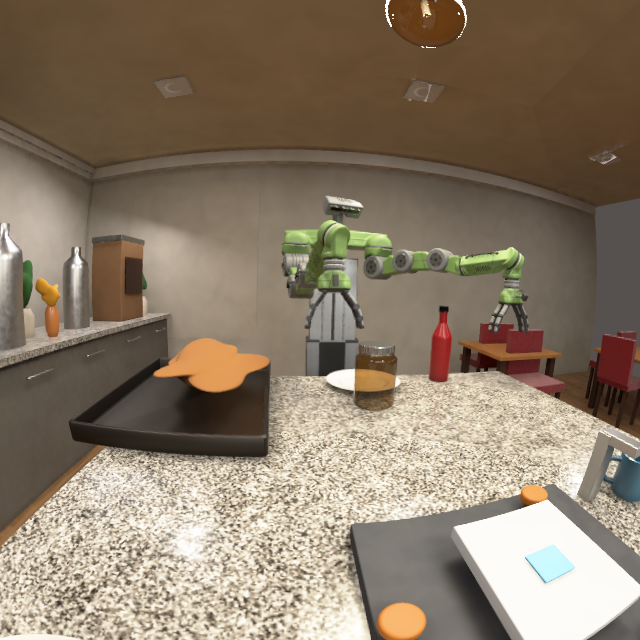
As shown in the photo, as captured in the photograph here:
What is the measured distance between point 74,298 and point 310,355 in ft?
7.038

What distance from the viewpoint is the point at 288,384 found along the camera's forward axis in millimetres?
1057

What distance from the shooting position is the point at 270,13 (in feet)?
4.082

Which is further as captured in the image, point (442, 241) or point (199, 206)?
point (442, 241)

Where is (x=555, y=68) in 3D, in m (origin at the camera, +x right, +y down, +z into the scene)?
(1.710, -1.826, 1.281)

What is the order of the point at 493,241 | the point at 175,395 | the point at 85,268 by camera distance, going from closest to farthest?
the point at 175,395
the point at 85,268
the point at 493,241

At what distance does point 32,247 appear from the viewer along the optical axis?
96.28 inches

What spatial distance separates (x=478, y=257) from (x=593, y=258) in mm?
5251

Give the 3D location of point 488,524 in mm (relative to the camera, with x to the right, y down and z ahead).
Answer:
(195, 237, 273)

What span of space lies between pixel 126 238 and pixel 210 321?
147.3 centimetres

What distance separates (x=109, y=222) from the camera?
11.510 feet

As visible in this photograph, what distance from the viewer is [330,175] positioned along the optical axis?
363.9 cm

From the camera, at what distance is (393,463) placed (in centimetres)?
56.1

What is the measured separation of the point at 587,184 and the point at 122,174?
6592 millimetres

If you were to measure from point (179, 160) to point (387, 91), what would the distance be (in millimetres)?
2673

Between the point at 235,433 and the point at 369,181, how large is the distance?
3.715m

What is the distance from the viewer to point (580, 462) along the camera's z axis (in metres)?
0.455

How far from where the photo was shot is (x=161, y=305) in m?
3.681

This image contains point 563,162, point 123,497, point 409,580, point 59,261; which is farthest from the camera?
point 59,261

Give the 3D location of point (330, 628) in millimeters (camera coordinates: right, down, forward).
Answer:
(11, 318, 212)

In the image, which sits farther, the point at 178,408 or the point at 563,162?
the point at 563,162

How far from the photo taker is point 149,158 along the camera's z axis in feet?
11.044

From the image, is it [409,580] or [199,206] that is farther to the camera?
[199,206]
